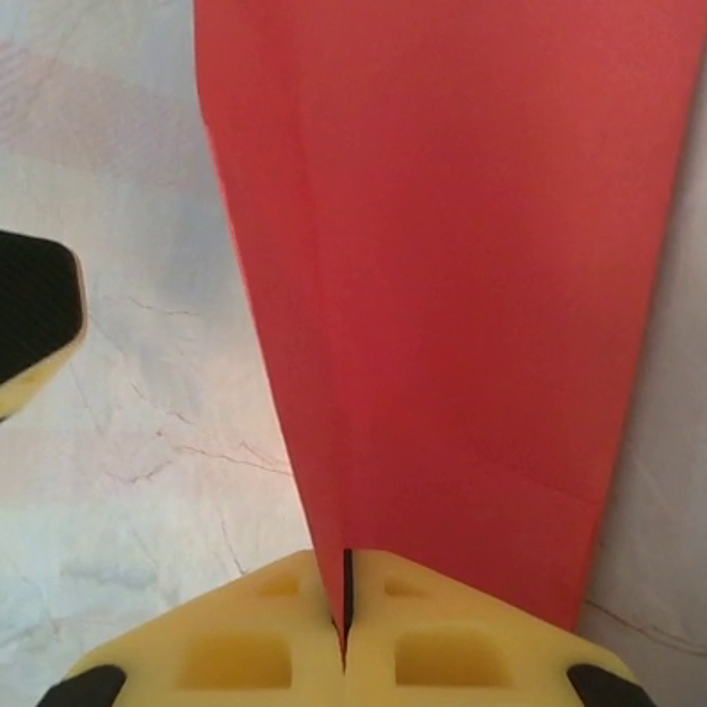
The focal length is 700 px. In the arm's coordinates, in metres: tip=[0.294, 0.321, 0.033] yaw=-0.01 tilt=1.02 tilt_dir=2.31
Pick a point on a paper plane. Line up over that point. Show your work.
Paper plane: at (467, 216)
Where the gripper would land: (438, 574)
Error right in the picture ≈ 0.010 m
Error up in the picture ≈ 0.053 m
Picture right, in the arm's axes = (cos(yaw), sin(yaw)) = (cos(-0.01), sin(-0.01)) = (1.000, -0.010)
Picture up, in the arm's axes = (-sin(yaw), cos(yaw)) = (0.010, 1.000)
Move = error right × picture right + error up × picture up = 0.010 × (1.000, -0.010) + 0.053 × (0.010, 1.000) = (0.011, 0.053) m
New position = tip + move = (0.294, 0.321) + (0.011, 0.053) = (0.305, 0.374) m
Distance to move = √(0.011² + 0.053²) = 0.054 m
Lined up before the move (within 0.02 m)? 0.054 ≥ 0.02, so no
